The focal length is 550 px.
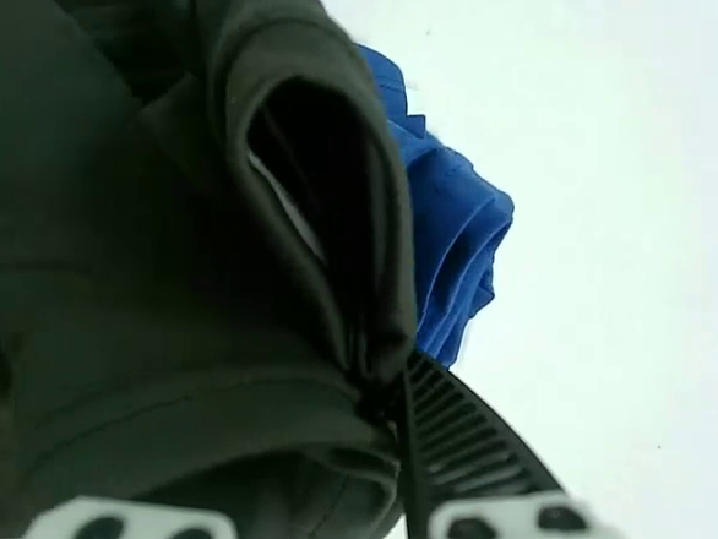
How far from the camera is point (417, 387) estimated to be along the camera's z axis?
112 millimetres

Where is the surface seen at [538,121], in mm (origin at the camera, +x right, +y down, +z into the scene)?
(72, -59, 220)

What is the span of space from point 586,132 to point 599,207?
0.105 feet

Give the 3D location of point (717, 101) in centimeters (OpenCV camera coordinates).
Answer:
(16.1, -7.6, 24.4)

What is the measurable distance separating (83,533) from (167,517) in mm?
10

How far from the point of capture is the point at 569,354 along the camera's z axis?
237mm

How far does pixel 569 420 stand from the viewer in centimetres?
24.1

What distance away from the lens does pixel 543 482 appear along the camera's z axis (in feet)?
0.28

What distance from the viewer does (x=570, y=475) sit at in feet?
0.80

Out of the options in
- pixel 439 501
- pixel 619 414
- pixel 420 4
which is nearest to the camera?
pixel 439 501

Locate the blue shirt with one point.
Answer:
[447,224]

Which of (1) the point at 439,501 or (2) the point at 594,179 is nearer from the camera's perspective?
(1) the point at 439,501

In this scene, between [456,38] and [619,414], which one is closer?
[456,38]

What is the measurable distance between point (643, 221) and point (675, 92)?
57 millimetres

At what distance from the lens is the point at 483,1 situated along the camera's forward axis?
8.15 inches

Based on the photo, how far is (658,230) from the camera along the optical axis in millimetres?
244

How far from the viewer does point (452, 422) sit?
0.10m

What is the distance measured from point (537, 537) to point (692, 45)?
24.5 cm
